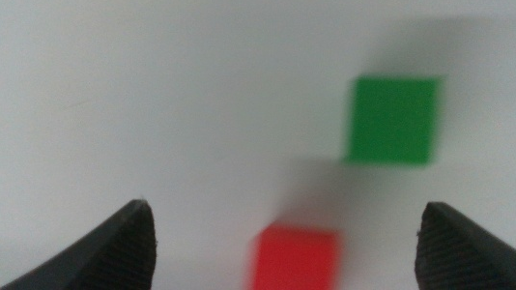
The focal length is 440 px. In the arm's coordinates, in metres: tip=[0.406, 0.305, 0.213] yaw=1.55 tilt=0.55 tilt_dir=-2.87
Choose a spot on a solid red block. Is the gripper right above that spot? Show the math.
Solid red block: pixel (297, 257)
Going straight down, the gripper lands at: (318, 212)
Error right in the image ≈ -0.012 m
Error up in the image ≈ -0.026 m
Image right, in the arm's axes = (cos(yaw), sin(yaw)) = (cos(1.55), sin(1.55)) = (0.021, 1.000)
Image up, in the arm's axes = (-sin(yaw), cos(yaw)) = (-1.000, 0.021)
Move = error right × image right + error up × image up = -0.012 × (0.021, 1.000) + (-0.026) × (-1.000, 0.021) = (0.026, -0.013) m
New position = tip + move = (0.406, 0.305) + (0.026, -0.013) = (0.432, 0.292) m
Length of the move = √(0.026² + (-0.013)²) = 0.029 m
Lined up (within 0.02 m)? 0.029 ≥ 0.02, so no
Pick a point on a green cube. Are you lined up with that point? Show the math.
Green cube: pixel (393, 101)
Going straight down, the gripper lands at: (318, 212)
Error right in the image ≈ 0.050 m
Error up in the image ≈ 0.069 m
Image right, in the arm's axes = (cos(yaw), sin(yaw)) = (cos(1.55), sin(1.55)) = (0.021, 1.000)
Image up, in the arm's axes = (-sin(yaw), cos(yaw)) = (-1.000, 0.021)
Move = error right × image right + error up × image up = 0.050 × (0.021, 1.000) + 0.069 × (-1.000, 0.021) = (-0.068, 0.051) m
New position = tip + move = (0.406, 0.305) + (-0.068, 0.051) = (0.338, 0.356) m
Length of the move = √((-0.068)² + 0.051²) = 0.085 m
Lined up (within 0.02 m)? 0.085 ≥ 0.02, so no
